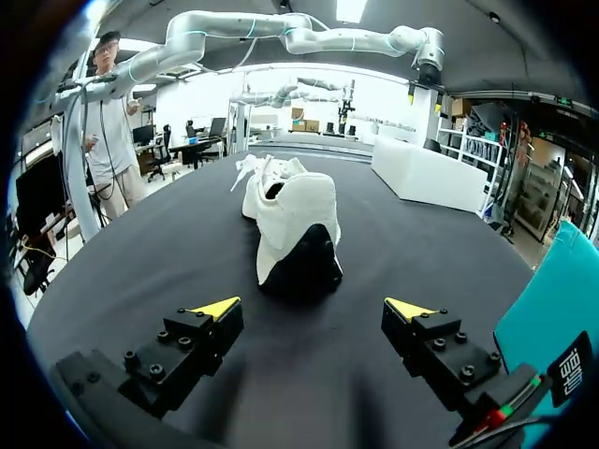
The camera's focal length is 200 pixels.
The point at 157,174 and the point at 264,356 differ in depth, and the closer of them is the point at 264,356.
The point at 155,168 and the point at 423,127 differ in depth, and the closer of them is the point at 155,168.
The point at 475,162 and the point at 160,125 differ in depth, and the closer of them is the point at 475,162.
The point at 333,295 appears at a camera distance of 0.2 meters.
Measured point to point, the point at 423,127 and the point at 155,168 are 6.3 meters apart.
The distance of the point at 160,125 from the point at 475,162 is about 8.2 meters.
